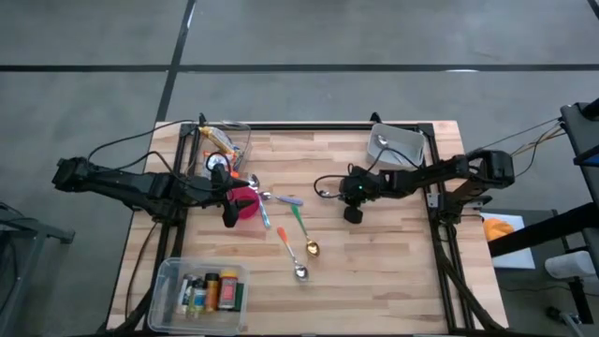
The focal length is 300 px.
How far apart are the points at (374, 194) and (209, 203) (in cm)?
47.8
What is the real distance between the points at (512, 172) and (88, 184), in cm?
103.5
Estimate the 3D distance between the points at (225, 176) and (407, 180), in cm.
48.7
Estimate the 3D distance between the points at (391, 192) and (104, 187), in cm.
79.0
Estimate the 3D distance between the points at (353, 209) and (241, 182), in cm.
36.0
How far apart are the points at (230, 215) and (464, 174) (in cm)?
57.6
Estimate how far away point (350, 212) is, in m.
0.938
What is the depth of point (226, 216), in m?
0.778
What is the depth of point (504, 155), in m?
0.677
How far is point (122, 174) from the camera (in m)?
0.726
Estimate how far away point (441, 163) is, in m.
0.743
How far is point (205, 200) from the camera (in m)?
0.776
